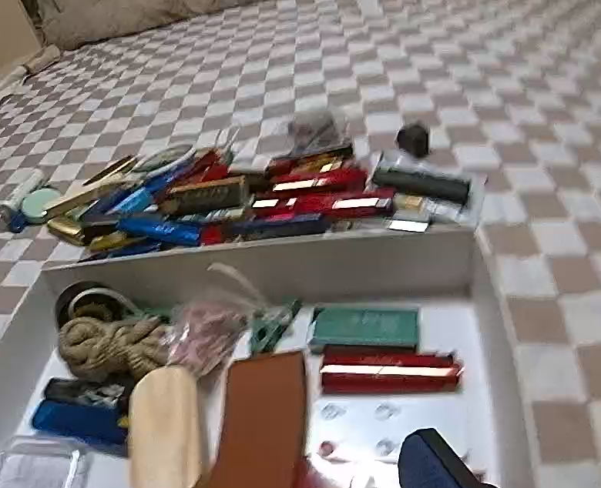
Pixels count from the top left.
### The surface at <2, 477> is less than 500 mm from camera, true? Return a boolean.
True

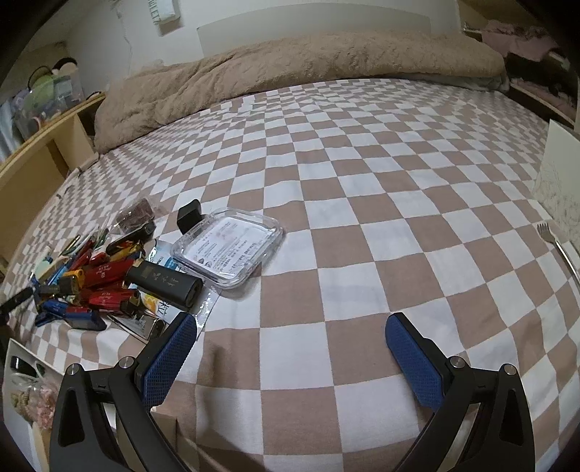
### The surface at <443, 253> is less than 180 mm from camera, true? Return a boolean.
True

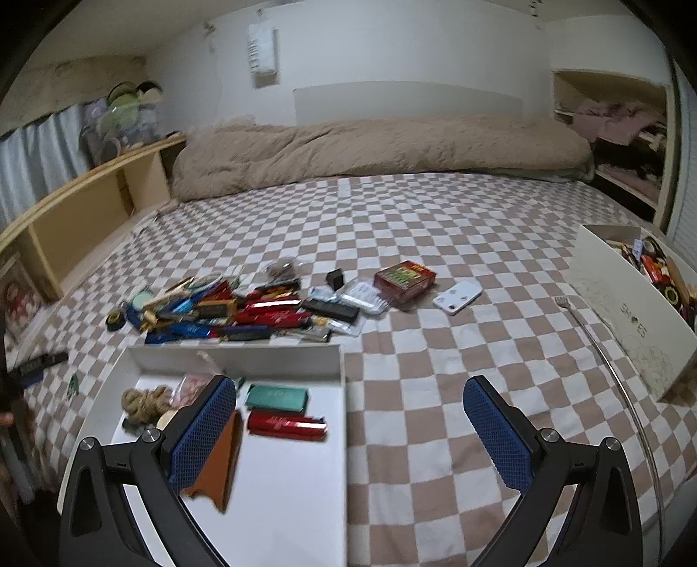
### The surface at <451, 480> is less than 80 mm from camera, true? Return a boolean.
False

